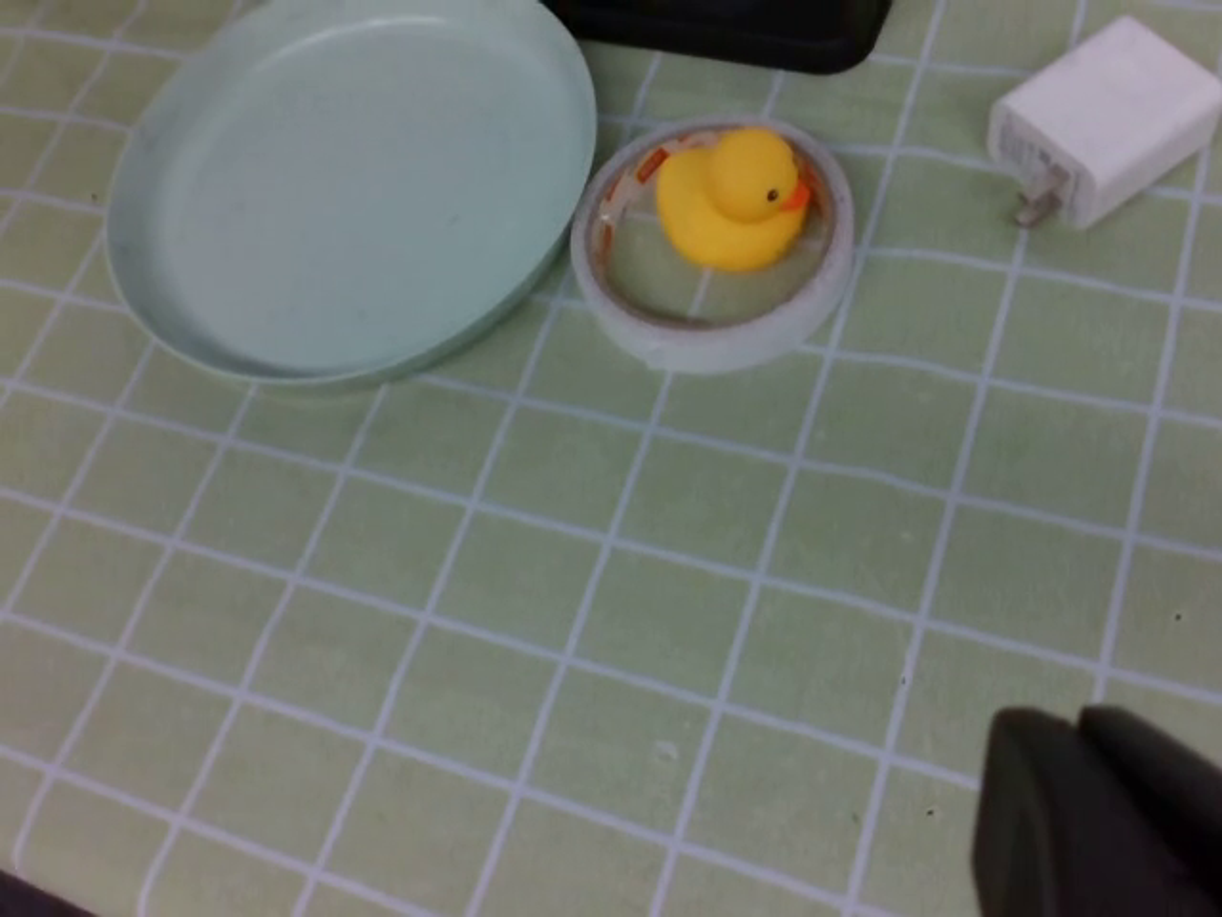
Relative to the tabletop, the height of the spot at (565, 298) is 0.0 centimetres.
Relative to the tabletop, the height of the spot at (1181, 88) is 2.5 centimetres.
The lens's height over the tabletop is 30.4 centimetres.
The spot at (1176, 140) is 1.8 centimetres above the tabletop.
